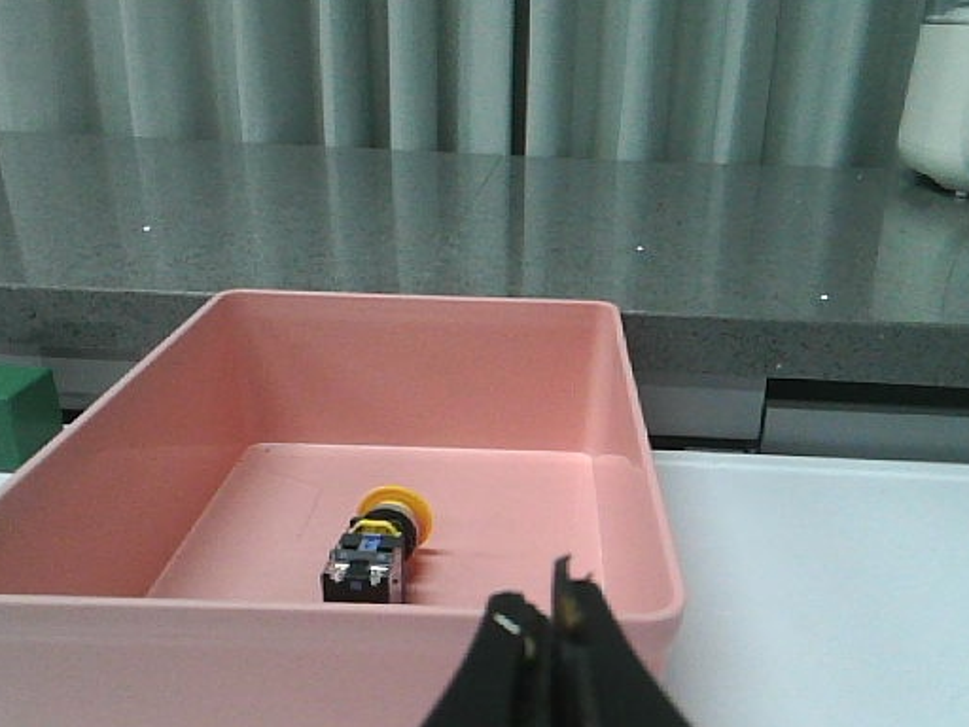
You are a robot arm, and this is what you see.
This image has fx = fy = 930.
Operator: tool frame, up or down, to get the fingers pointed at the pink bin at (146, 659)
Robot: Down
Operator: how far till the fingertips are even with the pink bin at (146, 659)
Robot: About 5.6 inches
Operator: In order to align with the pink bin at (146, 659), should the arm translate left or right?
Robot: Left
